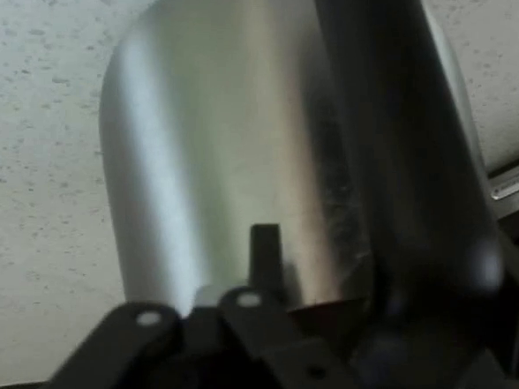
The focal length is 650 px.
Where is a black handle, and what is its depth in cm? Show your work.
Pixel: (419, 185)
Edge pixels: (342, 130), (454, 104)
Apparent size = sqrt((454 - 342)**2 + (130 - 104)**2) = 115 px
Actual size ~ 2.8 cm
Distance from the camera = focal length * actual size / apparent size = 650 * 2.8 / 115 = 15.8 cm
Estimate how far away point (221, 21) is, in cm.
21.9
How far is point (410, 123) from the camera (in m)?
0.155
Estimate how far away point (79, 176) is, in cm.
33.7
